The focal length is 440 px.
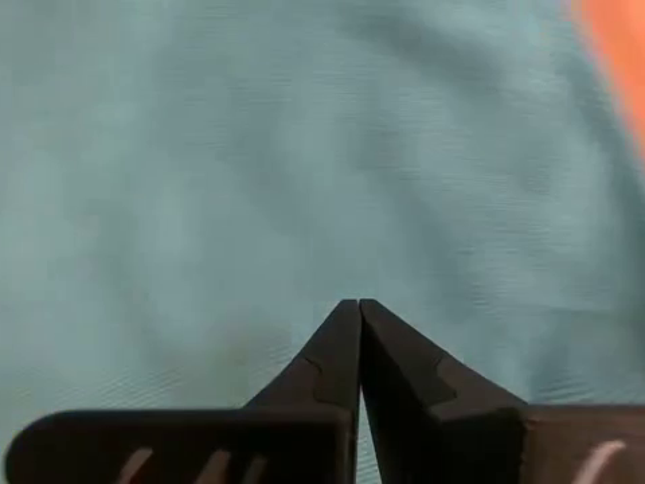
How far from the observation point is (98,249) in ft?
0.502

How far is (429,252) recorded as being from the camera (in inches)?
5.21

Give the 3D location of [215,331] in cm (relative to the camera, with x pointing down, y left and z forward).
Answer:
(3.1, 3.7, 14.9)

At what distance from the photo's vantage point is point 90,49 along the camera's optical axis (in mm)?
143

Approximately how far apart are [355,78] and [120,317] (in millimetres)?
115

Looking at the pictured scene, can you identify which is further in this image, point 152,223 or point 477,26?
point 152,223

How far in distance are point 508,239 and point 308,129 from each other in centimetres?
6.8

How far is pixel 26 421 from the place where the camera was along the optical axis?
0.170m

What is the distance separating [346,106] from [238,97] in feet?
0.113

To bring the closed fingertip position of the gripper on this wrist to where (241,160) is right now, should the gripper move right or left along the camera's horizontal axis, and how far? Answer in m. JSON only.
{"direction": "left", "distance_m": 0.036}

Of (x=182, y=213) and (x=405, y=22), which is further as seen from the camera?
(x=182, y=213)

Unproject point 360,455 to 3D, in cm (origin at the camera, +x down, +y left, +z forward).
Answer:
(7.1, -1.3, 14.4)

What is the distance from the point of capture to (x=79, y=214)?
15.3 cm

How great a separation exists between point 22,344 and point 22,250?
1.45 inches

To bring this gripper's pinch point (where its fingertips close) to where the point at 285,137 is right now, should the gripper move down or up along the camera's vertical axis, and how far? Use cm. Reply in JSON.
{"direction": "up", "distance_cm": 5.1}

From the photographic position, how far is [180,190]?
144 millimetres

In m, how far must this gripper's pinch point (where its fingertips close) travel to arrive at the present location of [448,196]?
0.046

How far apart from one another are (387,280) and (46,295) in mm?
126

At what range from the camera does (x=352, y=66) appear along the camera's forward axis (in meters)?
0.129

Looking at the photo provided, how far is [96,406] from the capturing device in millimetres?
162

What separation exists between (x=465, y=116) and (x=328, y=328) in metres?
0.077

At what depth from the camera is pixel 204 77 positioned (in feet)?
0.452

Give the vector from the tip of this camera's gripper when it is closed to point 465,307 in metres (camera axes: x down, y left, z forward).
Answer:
(0.001, -0.033, 0.023)

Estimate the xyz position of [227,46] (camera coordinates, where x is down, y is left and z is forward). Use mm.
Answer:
(-61, 30, 135)
